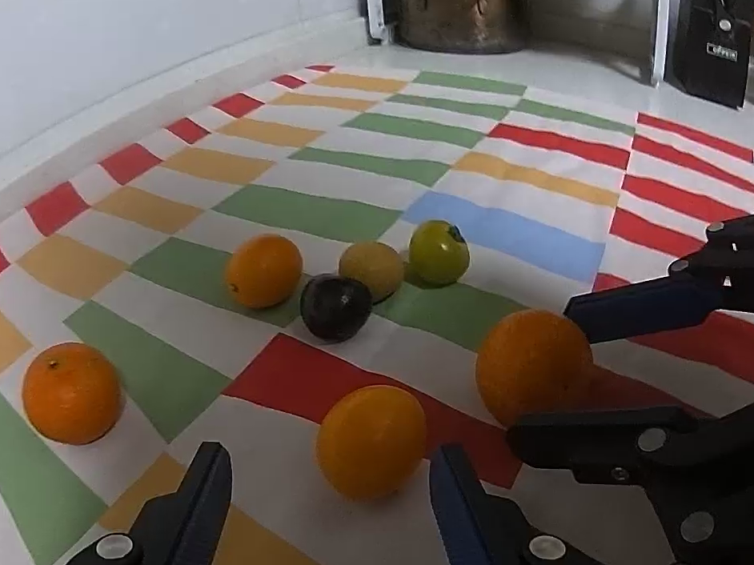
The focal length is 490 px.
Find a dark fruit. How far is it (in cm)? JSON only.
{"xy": [333, 303], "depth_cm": 19.0}
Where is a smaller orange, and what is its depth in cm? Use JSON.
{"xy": [70, 394], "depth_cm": 16.1}
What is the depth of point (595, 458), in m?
0.10
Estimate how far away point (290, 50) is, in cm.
50.3
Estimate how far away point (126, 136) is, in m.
0.38
